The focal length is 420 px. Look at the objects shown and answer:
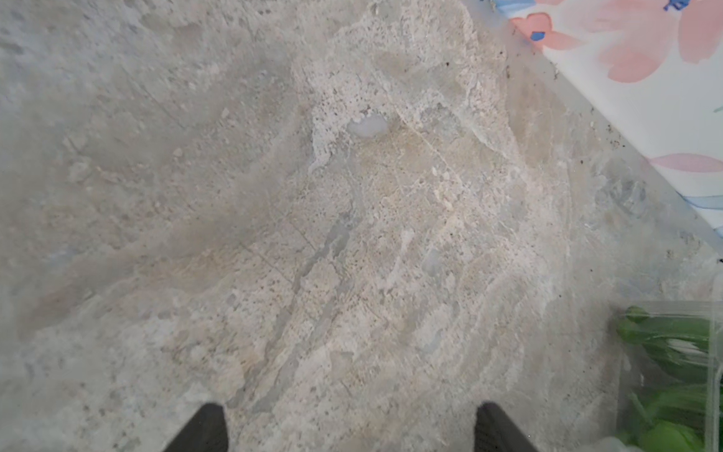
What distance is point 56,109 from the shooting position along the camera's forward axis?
0.11 metres

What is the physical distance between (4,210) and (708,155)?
0.43 metres

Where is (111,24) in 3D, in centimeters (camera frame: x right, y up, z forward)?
(-7.5, 5.6, 11.8)

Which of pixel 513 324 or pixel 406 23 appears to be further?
pixel 513 324

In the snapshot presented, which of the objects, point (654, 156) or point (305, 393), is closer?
point (305, 393)

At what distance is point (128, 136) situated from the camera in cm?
12.0

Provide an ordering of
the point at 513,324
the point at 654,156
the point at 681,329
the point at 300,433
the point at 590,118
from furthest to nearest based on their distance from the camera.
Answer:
the point at 654,156 → the point at 590,118 → the point at 681,329 → the point at 513,324 → the point at 300,433

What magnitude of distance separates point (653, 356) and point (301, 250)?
224mm

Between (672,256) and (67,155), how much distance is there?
374mm

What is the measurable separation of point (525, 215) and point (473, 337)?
0.07 meters

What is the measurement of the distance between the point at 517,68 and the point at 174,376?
8.52 inches

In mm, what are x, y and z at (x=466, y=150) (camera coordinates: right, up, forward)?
(51, 34, 201)

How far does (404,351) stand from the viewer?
0.17 meters

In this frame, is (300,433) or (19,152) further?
(300,433)

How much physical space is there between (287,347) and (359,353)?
2.9 cm

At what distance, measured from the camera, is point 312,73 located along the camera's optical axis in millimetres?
155

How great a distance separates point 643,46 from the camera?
251mm

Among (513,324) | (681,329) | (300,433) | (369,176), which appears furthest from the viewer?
(681,329)

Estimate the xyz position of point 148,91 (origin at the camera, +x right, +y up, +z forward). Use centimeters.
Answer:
(-6.5, 3.9, 12.3)

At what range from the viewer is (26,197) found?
10.6cm

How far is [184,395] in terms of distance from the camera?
0.12m

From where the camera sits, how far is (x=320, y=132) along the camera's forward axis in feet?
0.51

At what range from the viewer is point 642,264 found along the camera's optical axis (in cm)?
28.9
